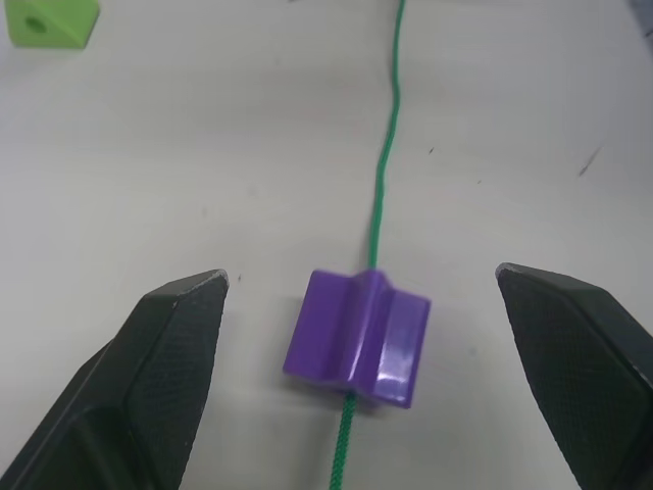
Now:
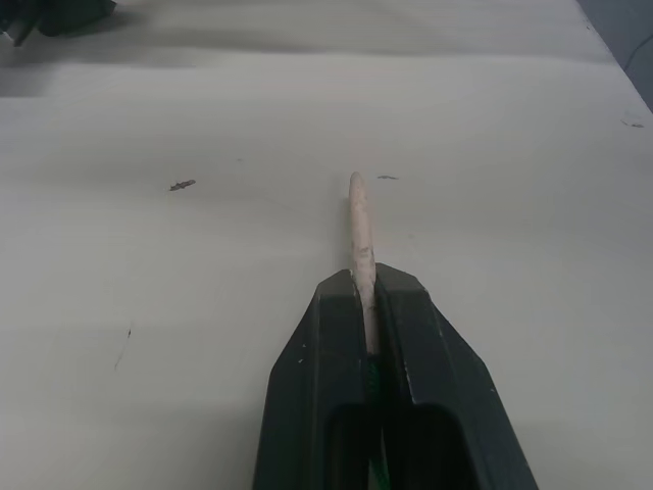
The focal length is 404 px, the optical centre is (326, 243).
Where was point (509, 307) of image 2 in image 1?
[489, 49]
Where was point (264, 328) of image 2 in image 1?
[348, 53]
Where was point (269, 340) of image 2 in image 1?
[351, 58]
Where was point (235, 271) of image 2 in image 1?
[329, 30]
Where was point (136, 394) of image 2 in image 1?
[282, 78]
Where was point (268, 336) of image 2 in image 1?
[351, 57]
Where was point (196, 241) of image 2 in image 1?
[304, 17]
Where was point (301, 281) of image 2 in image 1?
[368, 34]
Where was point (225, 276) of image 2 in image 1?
[324, 32]
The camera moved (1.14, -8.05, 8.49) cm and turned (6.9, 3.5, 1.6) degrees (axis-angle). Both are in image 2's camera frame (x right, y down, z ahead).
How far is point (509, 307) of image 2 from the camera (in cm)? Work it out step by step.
Same point in image 1: (489, 49)
Lens distortion: small
Corrected for the turn = (489, 49) rotated by (-6.9, -3.5, -1.6) degrees = (450, 105)
Shift in y = 105 - 307 = -202 px
Pixels from centre = 105 - 243 = -138 px
Depth = (focal length * move down - pixels from centre * move ahead) / shift = (404 * (-8.05) - (-138) * 8.49) / (-202) = (-3252.2 - (-1171.62)) / (-202) = -2080.58 / (-202) = 10.3 cm
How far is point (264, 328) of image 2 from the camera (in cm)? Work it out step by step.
Same point in image 1: (348, 53)
Lens distortion: small
Corrected for the turn = (348, 53) rotated by (-6.9, -3.5, -1.6) degrees = (318, 109)
Shift in y = 109 - 328 = -219 px
Pixels from centre = 109 - 243 = -134 px
Depth = (focal length * move down - pixels from centre * move ahead) / shift = (404 * (-8.05) - (-134) * 8.49) / (-219) = (-3252.2 - (-1137.66)) / (-219) = -2114.54 / (-219) = 9.7 cm
